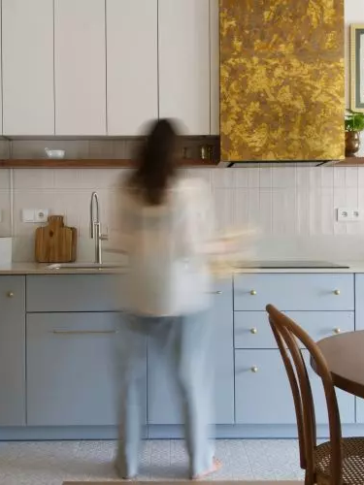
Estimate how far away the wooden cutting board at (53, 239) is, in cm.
348.0
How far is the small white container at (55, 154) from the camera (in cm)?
339.3
